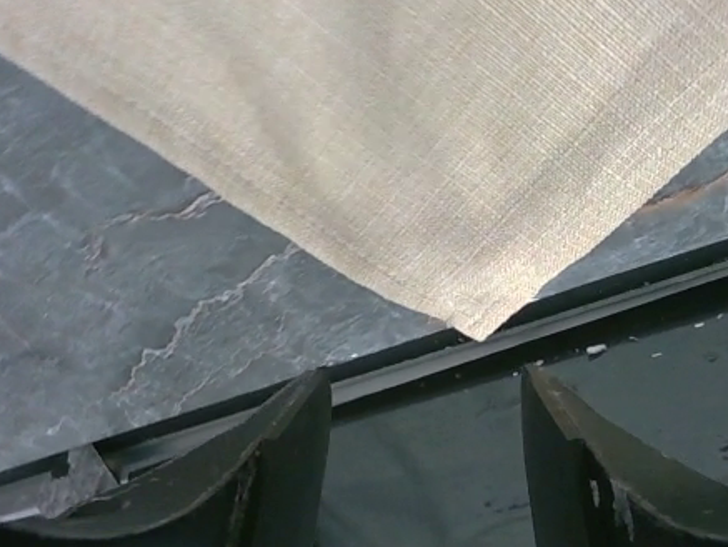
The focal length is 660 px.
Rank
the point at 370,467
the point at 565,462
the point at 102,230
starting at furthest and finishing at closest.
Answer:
the point at 370,467 → the point at 102,230 → the point at 565,462

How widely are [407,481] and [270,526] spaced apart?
14.6cm

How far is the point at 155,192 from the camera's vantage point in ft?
0.575

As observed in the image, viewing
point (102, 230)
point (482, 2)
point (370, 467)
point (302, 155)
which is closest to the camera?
point (482, 2)

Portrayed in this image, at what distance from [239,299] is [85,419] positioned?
0.282 ft

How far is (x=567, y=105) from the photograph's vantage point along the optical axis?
14.5cm

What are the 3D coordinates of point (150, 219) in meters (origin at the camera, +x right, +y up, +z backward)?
(-0.056, 0.014, -0.180)

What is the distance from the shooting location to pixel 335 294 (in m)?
0.187

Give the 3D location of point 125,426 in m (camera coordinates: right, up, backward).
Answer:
(-0.083, -0.053, -0.234)

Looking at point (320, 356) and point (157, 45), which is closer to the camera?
point (157, 45)

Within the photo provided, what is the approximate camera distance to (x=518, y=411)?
205mm

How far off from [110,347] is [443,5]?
0.475 ft

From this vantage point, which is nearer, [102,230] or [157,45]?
[157,45]

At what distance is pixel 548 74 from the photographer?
0.466 ft

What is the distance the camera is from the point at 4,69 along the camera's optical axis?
0.161 meters

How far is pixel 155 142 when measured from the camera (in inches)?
6.55

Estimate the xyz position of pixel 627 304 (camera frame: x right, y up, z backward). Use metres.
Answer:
(0.075, -0.009, -0.179)

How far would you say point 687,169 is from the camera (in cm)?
15.0

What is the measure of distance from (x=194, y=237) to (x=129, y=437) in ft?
0.337

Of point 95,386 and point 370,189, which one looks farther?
point 95,386

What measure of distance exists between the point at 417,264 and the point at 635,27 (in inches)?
3.08

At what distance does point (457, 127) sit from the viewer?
153mm

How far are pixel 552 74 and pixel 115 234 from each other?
0.121 meters
